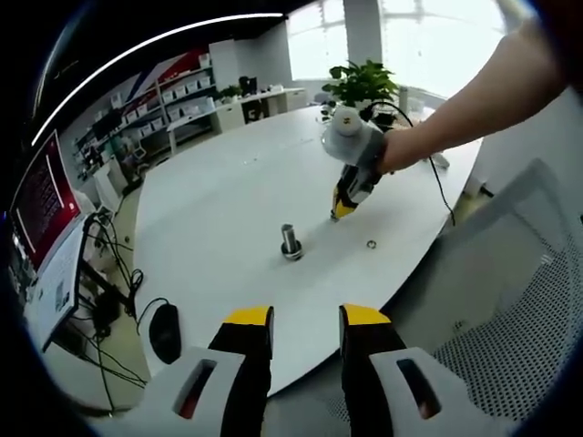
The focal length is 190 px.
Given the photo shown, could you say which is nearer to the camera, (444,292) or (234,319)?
(234,319)

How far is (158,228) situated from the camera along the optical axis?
0.443m

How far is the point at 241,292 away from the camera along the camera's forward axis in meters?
0.295

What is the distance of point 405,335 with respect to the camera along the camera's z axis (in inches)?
8.45

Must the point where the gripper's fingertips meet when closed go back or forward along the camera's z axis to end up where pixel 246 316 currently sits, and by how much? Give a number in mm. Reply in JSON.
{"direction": "back", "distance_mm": 35}

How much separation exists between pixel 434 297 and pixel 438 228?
0.167 meters

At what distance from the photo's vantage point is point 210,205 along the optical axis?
1.584 feet

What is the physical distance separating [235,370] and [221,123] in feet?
10.863

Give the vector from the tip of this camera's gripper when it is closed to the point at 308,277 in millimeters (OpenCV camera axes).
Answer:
(11, 42, 183)

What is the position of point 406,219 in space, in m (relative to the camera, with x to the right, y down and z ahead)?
(0.223, -0.003, 0.373)

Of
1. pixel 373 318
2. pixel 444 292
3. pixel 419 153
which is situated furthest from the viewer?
pixel 444 292

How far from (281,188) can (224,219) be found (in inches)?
6.52

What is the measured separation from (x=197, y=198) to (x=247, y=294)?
14.71 inches

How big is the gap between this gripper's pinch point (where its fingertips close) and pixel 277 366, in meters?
0.172

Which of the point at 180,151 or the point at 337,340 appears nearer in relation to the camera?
the point at 337,340

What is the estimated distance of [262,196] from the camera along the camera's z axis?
48.2cm

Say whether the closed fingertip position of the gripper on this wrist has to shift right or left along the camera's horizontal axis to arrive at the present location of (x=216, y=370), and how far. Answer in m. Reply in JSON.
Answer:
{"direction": "left", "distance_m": 0.028}

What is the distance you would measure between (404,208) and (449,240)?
131mm

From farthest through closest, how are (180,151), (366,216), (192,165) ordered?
(180,151)
(192,165)
(366,216)

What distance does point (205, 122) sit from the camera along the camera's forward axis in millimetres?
4234

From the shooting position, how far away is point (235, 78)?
13.543 ft

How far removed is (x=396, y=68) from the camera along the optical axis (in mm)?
1808

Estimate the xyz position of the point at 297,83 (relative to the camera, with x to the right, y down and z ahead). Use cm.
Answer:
(-13.2, -321.8, 366.8)

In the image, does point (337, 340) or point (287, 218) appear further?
point (287, 218)

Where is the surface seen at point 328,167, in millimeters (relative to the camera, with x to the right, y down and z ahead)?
(75, -157, 553)

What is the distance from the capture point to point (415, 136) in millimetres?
214

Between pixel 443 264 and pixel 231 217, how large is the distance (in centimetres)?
46.5
